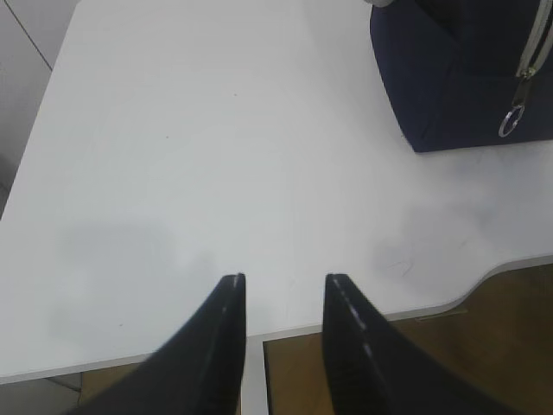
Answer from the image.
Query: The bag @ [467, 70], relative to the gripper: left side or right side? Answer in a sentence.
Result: To center on the bag @ [467, 70], the arm must translate right.
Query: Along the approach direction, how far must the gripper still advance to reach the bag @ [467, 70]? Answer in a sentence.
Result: The axial distance from the jaws to the bag @ [467, 70] is 23 centimetres.
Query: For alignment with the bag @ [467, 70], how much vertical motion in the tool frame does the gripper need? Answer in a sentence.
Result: In the tool frame, the up-or-down offset from the tool line to the bag @ [467, 70] is 5 centimetres up.
